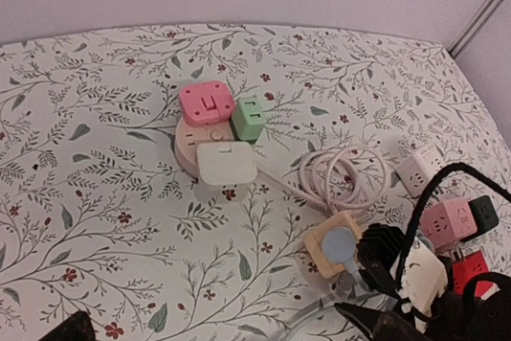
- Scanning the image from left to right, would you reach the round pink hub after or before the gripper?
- Before.
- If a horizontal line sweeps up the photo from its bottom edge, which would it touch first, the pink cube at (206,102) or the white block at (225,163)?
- The white block.
